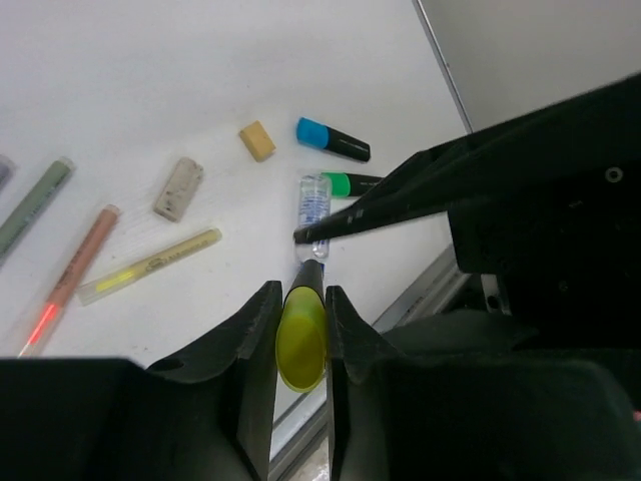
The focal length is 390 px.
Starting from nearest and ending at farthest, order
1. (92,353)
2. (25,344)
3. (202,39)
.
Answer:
1. (25,344)
2. (92,353)
3. (202,39)

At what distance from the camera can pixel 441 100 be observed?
24.71 inches

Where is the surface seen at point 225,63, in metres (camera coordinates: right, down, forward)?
(-0.089, -0.179, 0.381)

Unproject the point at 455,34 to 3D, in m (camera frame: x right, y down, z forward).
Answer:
(0.255, -0.390, 0.713)

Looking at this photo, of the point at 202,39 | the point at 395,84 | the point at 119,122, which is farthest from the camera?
the point at 395,84

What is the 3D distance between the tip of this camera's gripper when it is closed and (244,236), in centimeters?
22.3

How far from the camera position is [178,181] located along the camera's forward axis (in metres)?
0.321

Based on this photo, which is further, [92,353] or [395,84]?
[395,84]

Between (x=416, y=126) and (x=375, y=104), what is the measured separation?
8.6cm

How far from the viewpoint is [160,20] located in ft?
1.132

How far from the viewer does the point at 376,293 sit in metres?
0.458

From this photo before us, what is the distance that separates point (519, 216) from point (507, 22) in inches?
26.36

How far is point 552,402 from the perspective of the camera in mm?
32

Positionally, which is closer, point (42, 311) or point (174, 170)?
point (42, 311)

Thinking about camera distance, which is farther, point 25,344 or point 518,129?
point 25,344

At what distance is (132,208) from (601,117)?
29.8cm

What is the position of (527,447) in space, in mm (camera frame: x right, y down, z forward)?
(16, 15, 30)

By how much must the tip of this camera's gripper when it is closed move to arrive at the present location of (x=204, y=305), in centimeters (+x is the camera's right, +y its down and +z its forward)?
(-8.8, 3.2, 17.8)

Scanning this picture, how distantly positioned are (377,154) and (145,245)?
311 mm

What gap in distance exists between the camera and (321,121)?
1.469ft

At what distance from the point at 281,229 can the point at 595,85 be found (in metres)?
0.588

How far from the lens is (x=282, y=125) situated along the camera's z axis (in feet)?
1.353

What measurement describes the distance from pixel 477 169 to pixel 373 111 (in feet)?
1.381

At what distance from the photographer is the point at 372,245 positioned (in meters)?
0.468

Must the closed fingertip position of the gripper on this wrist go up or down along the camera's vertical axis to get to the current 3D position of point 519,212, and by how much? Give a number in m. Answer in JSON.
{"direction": "up", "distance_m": 0.030}

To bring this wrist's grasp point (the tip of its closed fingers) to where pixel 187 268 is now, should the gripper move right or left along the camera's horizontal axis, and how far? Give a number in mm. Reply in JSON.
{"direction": "left", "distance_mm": 101}

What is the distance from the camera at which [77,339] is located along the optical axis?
26.7 cm
